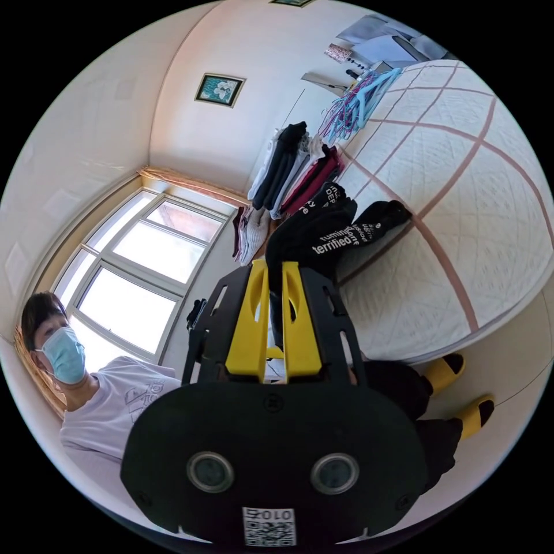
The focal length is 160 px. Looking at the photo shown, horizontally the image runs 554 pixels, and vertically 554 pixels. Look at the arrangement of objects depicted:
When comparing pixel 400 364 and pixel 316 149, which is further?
pixel 316 149

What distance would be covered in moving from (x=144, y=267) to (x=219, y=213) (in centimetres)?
146.6

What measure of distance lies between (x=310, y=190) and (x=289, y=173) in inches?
4.58

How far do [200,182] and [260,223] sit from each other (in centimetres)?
195.1

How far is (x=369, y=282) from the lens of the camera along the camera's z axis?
242 mm

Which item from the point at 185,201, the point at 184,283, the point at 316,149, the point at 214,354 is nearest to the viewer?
the point at 214,354

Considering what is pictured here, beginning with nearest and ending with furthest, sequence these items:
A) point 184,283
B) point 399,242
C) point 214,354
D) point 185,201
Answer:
1. point 214,354
2. point 399,242
3. point 184,283
4. point 185,201

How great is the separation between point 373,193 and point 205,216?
2636 millimetres

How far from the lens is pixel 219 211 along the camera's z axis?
2.410 meters

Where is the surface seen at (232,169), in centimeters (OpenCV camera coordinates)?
(-66.3, -169.4, 199.0)

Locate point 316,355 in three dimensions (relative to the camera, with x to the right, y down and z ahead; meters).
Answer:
(0.017, 0.031, 0.065)

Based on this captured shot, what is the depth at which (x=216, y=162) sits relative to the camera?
189.7cm

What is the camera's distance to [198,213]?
230.3 centimetres

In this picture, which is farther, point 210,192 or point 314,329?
point 210,192

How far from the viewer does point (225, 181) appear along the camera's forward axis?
2.156 m

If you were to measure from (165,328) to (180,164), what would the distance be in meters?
2.454

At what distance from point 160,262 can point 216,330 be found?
211.3 cm

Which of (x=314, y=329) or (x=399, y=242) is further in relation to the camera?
(x=399, y=242)

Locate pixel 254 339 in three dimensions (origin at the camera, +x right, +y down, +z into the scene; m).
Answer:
(-0.010, 0.025, 0.070)

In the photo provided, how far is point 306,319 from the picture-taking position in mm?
79

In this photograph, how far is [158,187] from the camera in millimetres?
2050

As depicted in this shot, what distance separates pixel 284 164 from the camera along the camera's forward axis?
47.1 cm

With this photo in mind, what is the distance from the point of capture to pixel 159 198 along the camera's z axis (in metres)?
2.051
